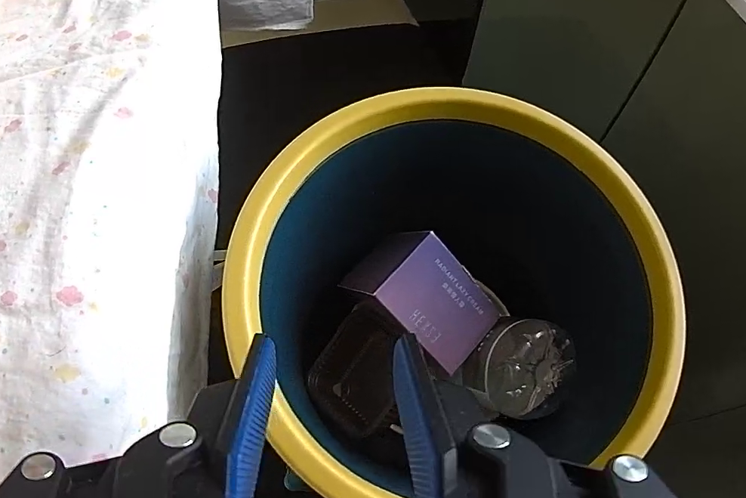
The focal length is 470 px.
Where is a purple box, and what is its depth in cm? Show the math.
Pixel: (419, 283)
Edges: (400, 324), (454, 258)
Apparent size = sqrt((454 - 400)**2 + (324 - 258)**2) = 85 px
Actual size ~ 5.2 cm
Distance from the camera = focal length * actual size / apparent size = 470 * 5.2 / 85 = 28.8 cm
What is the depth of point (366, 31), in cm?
123.1
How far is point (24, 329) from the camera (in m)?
0.14
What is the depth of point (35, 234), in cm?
15.9
